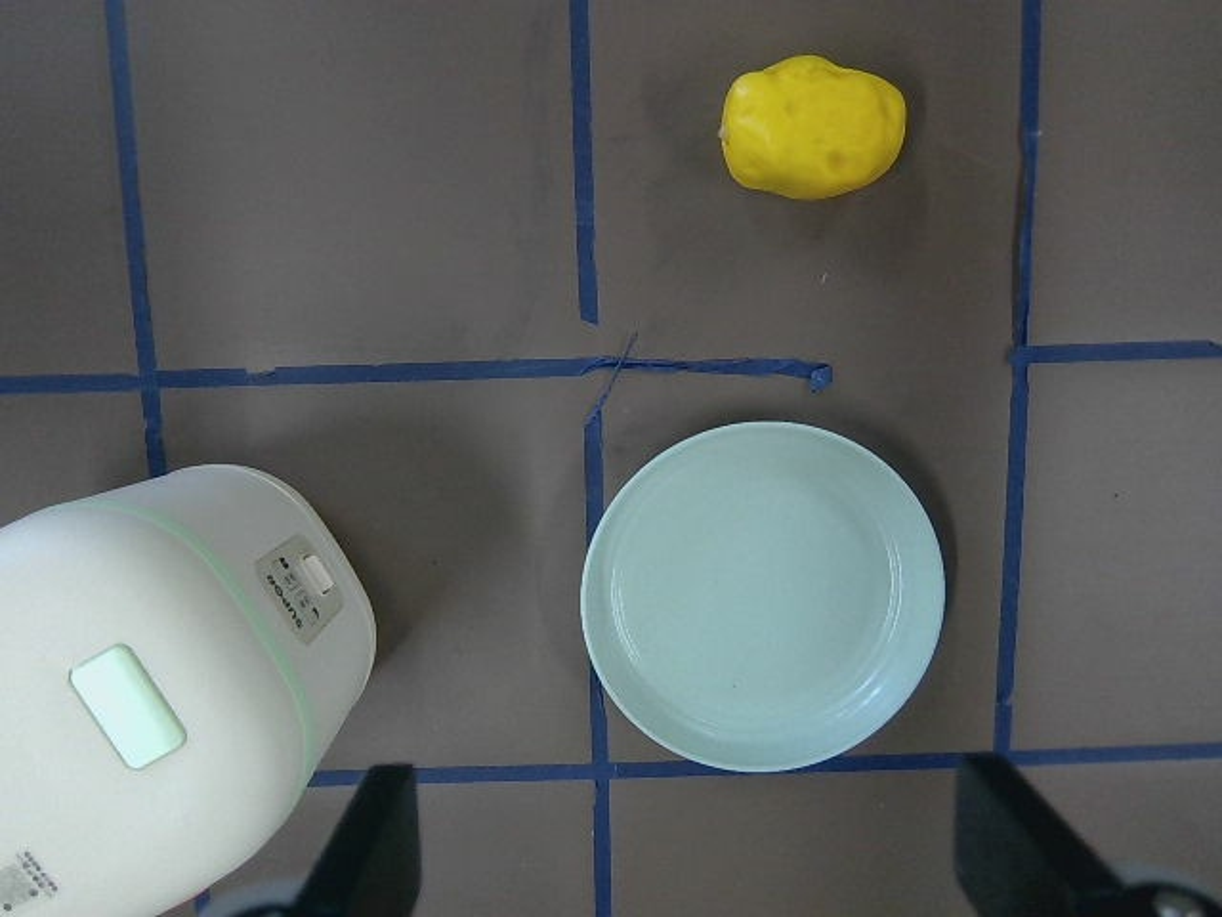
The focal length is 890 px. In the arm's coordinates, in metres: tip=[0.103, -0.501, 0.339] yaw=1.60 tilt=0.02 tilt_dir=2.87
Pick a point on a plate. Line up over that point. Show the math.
Plate: at (766, 587)
Going straight down, the gripper lands at: (635, 510)
Error right in the image ≈ 0.074 m
Error up in the image ≈ -0.048 m
Image right, in the arm's axes = (cos(yaw), sin(yaw)) = (cos(1.60), sin(1.60)) = (-0.029, 1.000)
Image up, in the arm's axes = (-sin(yaw), cos(yaw)) = (-1.000, -0.029)
Move = error right · image right + error up · image up = 0.074 · (-0.029, 1.000) + (-0.048) · (-1.000, -0.029) = (0.046, 0.075) m
New position = tip + move = (0.103, -0.501) + (0.046, 0.075) = (0.149, -0.426) m
Distance to move = √(0.046² + 0.075²) = 0.088 m
Already lined up (within 0.02 m)? 0.088 ≥ 0.02, so no
